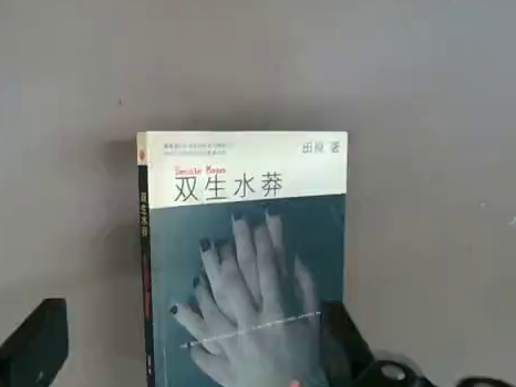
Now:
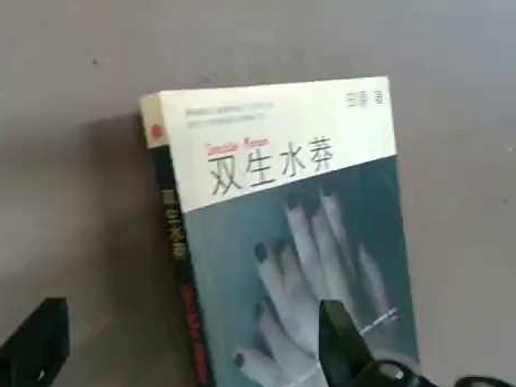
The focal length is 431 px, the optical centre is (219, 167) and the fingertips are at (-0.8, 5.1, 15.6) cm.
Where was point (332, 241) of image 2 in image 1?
[270, 249]
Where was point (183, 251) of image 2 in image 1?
[146, 232]
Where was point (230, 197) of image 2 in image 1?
[188, 204]
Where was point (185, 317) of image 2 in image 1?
[143, 275]
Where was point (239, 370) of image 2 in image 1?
[173, 316]
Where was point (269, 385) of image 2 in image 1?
[195, 333]
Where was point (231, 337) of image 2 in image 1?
[171, 294]
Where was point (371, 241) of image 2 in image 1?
[308, 256]
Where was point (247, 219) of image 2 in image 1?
[199, 221]
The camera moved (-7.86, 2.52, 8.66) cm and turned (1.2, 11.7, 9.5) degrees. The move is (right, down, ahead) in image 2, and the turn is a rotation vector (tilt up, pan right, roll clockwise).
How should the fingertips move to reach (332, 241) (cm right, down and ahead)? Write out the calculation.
Match in image 1: (270, 249)
Lens distortion: small
With the camera's turn undone = (270, 249) rotated by (-1.2, -11.7, -9.5) degrees = (196, 256)
Disparity in x = 196 - 332 = -136 px
Pixels from centre = 196 - 219 = -23 px
Depth = (focal length * move right - pixels from centre * move ahead) / disparity = (431 * (-7.86) - (-23) * 8.66) / (-136) = (-3387.66 - (-199.18)) / (-136) = -3188.48 / (-136) = 23.4 cm
Right of the camera = (x - centre x) * depth / focal length = (332 - 219) * 23.4 / 431 = 6.1 cm
Down from the camera = (y - centre y) * depth / focal length = (241 - 167) * 23.4 / 431 = 4.0 cm
From the fingertips = (right, down, depth) - fingertips = (6.1, 4.0, 23.4) - (-0.8, 5.1, 15.6) = (6.9, -1.1, 7.8) cm
Between the fingers? no
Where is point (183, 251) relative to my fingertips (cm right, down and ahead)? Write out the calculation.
Match in image 1: (146, 232)
Lens distortion: small
With the camera's turn undone = (146, 232) rotated by (-1.2, -11.7, -9.5) degrees = (64, 265)
Disparity in x = 64 - 183 = -119 px
Pixels from centre = 64 - 219 = -155 px
Depth = (focal length * move right - pixels from centre * move ahead) / disparity = (431 * (-7.86) - (-155) * 8.66) / (-119) = (-3387.66 - (-1342.3)) / (-119) = -2045.36 / (-119) = 17.2 cm
Right of the camera = (x - centre x) * depth / focal length = (183 - 219) * 17.2 / 431 = -1.4 cm
Down from the camera = (y - centre y) * depth / focal length = (251 - 167) * 17.2 / 431 = 3.4 cm
From the fingertips = (right, down, depth) - fingertips = (-1.4, 3.4, 17.2) - (-0.8, 5.1, 15.6) = (-0.6, -1.7, 1.6) cm
Between the fingers? no
